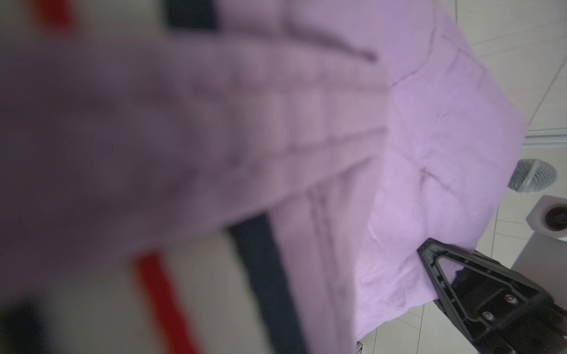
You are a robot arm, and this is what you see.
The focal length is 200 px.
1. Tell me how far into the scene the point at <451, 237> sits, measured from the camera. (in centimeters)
18.6 cm.
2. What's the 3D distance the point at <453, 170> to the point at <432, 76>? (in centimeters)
7.4 cm.
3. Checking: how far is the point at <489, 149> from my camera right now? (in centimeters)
16.0 cm.
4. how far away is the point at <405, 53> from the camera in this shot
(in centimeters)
10.6 cm.
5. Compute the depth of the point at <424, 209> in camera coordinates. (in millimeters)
162 mm.
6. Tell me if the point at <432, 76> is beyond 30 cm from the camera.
No.
